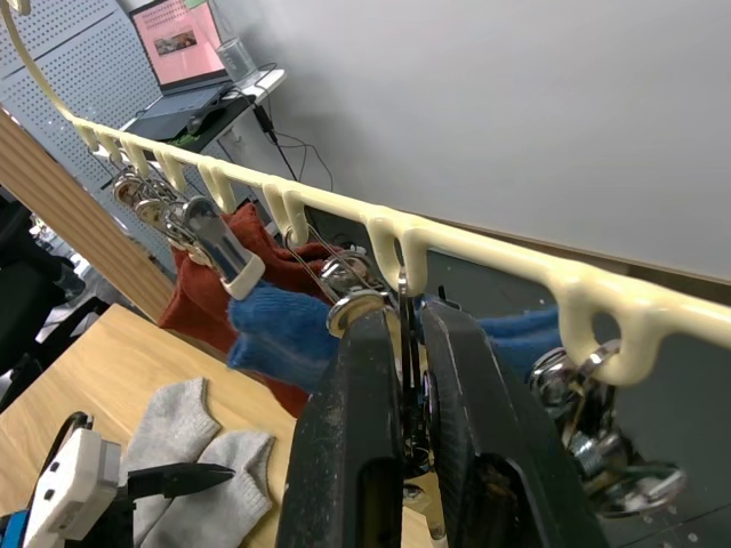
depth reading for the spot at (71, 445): 10.2 inches.
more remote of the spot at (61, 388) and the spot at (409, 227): The spot at (61, 388).
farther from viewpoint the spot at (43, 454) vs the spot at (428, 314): The spot at (43, 454).
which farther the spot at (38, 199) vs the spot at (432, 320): The spot at (38, 199).
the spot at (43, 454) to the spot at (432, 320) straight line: 22.2 inches.
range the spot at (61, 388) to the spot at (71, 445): 14.0 inches.
